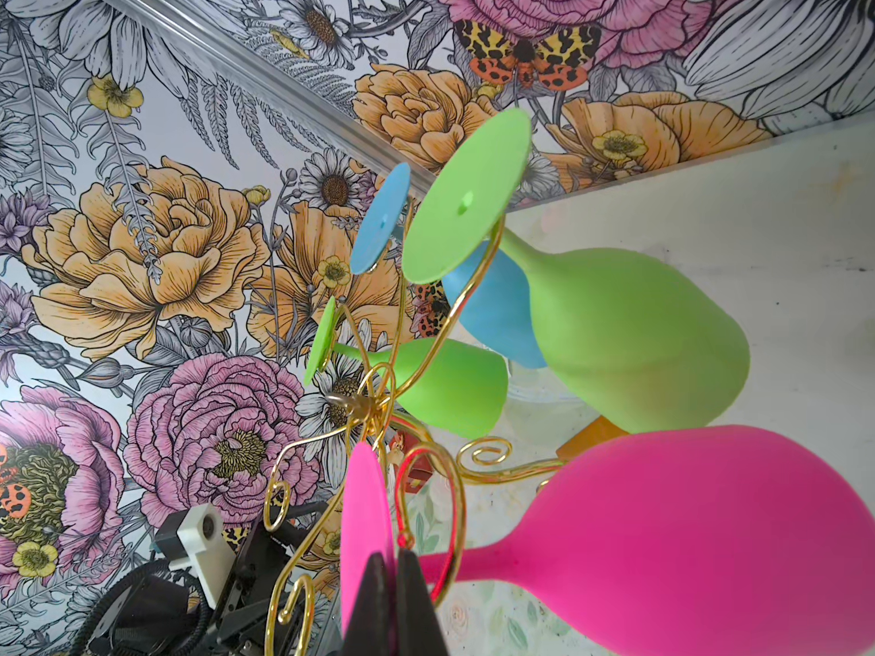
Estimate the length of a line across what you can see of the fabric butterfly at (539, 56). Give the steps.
True size ≈ 13.1 cm
Edge pixels: (472, 54), (592, 58)
Size in pixels = sqrt((592 - 472)^2 + (58 - 54)^2) = 120 px
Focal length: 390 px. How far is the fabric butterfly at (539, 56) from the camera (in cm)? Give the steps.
Depth = focal length * true size / size in pixels = 390 * 13.1 / 120 = 42.6 cm
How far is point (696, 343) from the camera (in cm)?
17.6
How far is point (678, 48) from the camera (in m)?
0.357
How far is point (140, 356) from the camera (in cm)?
64.6
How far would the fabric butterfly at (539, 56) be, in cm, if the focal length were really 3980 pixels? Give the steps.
Depth = focal length * true size / size in pixels = 3980 * 13.1 / 120 = 434.5 cm
